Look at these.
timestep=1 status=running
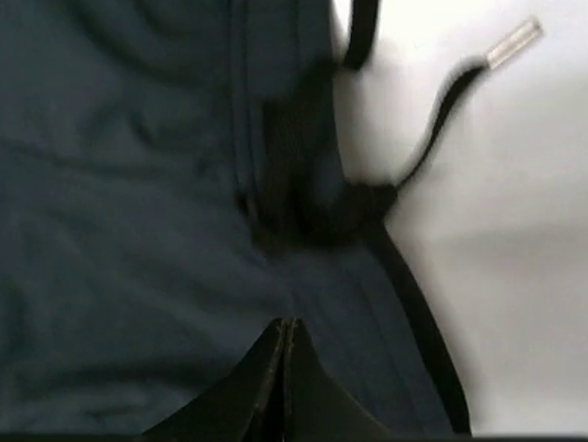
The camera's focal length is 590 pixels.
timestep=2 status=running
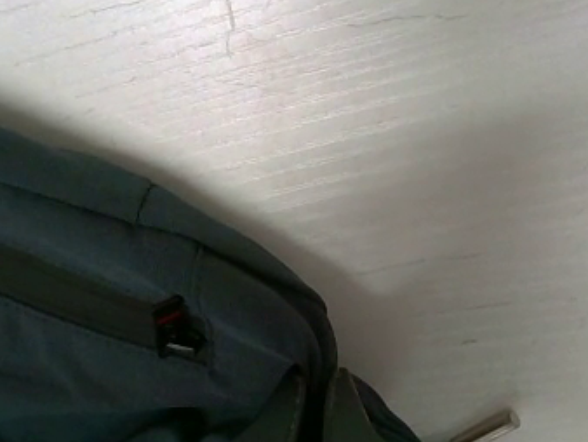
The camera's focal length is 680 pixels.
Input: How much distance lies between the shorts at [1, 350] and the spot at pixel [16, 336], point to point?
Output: 6 mm
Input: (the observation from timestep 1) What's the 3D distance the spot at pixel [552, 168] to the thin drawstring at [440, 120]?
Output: 45 mm
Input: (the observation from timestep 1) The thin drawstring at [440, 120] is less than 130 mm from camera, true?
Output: no
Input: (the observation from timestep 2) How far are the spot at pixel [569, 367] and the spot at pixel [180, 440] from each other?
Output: 95 mm
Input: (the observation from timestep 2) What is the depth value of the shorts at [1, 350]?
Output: 161 mm
